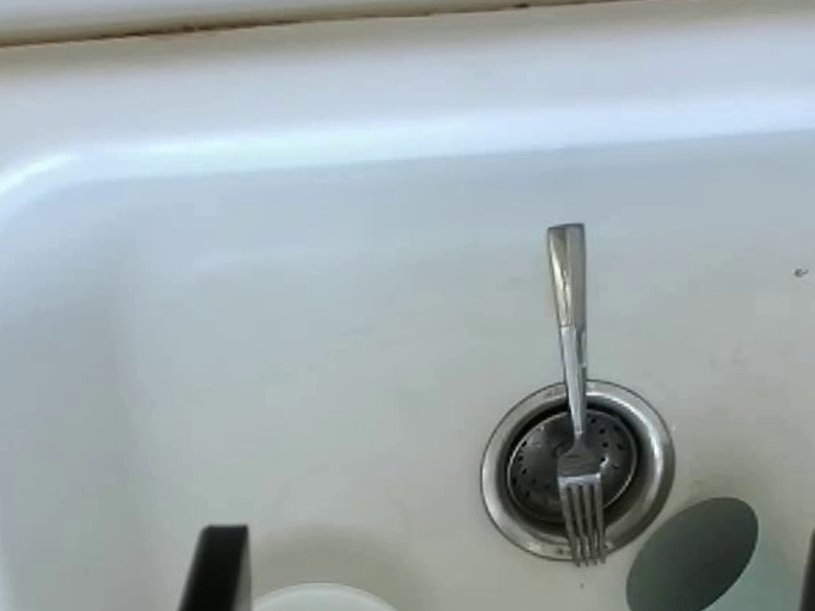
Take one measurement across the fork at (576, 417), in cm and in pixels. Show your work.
Physical size ≈ 19.8 cm
Edge pixels: (569, 224), (583, 565)
Size in the image = √((583 − 569)² + (565 − 224)²) = 341 px
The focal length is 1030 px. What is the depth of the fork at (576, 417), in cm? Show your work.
Distance = focal length × physical size / size in the image = 1030 × 19.8 / 341 = 59.8 cm
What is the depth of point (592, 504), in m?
0.60
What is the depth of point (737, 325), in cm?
56.0
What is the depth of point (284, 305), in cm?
55.2
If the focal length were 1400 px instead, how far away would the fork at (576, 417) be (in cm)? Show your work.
Distance = focal length × physical size / size in the image = 1400 × 19.8 / 341 = 81.3 cm
